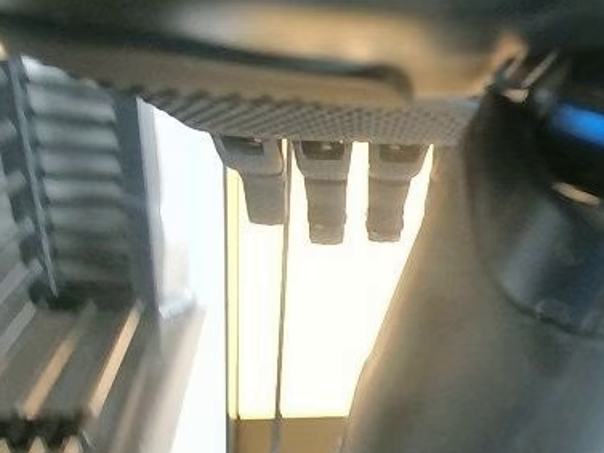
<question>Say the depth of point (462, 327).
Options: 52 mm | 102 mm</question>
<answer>52 mm</answer>
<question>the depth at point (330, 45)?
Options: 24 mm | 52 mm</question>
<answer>52 mm</answer>
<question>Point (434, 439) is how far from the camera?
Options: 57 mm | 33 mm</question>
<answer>57 mm</answer>
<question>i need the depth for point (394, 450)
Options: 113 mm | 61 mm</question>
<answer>61 mm</answer>
